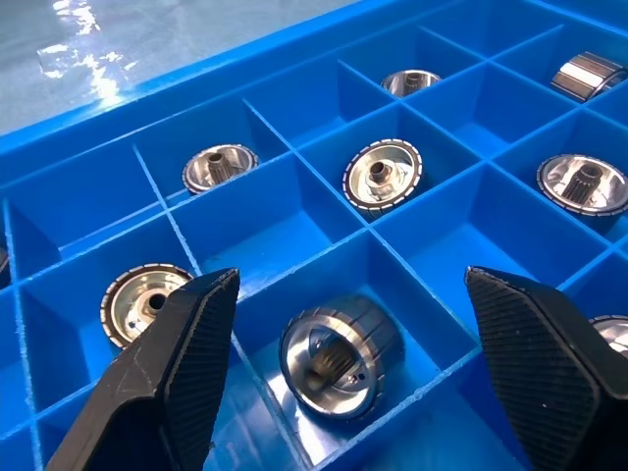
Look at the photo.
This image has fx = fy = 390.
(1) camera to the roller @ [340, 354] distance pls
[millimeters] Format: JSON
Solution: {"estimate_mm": 121}
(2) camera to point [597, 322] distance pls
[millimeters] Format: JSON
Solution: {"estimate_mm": 123}
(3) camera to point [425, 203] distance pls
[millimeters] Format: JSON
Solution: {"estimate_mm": 147}
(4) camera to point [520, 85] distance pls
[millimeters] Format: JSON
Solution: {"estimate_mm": 183}
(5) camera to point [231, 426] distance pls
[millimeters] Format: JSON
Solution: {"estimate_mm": 130}
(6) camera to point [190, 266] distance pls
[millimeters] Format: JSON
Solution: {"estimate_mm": 162}
